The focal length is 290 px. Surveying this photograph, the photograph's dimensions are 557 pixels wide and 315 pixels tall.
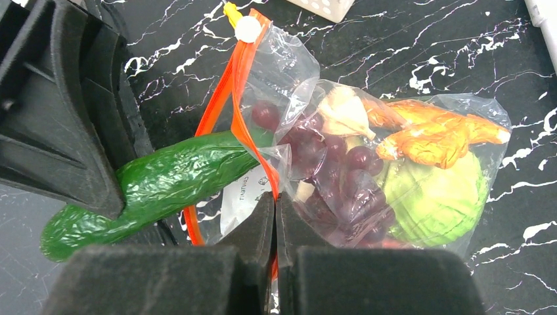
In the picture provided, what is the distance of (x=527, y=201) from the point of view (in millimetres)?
274

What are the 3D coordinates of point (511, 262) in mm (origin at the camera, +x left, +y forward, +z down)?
(-224, 271, 99)

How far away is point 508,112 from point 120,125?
0.36m

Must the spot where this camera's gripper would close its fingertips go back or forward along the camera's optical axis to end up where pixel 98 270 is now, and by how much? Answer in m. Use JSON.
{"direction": "back", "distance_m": 0.117}

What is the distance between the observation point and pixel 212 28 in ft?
1.20

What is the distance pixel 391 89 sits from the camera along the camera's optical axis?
0.31m

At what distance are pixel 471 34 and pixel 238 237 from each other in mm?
345

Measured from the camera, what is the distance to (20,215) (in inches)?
15.59

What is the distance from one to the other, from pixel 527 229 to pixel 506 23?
0.21 meters

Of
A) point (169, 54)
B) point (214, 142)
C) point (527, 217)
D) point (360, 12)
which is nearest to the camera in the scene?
point (214, 142)

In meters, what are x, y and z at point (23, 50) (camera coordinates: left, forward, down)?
(0.123, 0.136, -0.053)

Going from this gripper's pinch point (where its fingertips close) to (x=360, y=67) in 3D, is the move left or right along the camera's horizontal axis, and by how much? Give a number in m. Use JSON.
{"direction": "right", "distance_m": 0.094}

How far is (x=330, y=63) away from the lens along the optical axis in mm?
329

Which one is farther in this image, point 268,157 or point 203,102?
point 203,102

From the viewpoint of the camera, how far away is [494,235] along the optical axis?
0.28m

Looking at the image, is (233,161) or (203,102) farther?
(203,102)

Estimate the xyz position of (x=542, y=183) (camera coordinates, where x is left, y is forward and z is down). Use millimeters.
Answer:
(-256, 273, 22)

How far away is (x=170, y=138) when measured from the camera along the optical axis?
36.2cm

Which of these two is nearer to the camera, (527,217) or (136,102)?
(527,217)

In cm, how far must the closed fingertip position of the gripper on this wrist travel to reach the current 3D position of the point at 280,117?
5.4

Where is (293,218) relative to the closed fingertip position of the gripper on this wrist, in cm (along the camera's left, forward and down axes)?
(-0.7, -4.5, 0.2)

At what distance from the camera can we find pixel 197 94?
361 mm

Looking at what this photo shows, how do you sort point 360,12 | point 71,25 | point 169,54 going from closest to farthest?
point 71,25
point 360,12
point 169,54

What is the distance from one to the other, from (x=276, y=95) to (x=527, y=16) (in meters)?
0.30

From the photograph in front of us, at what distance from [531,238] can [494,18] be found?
0.746 ft

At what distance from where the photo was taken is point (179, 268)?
3.3 centimetres

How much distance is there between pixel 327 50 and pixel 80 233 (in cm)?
29.6
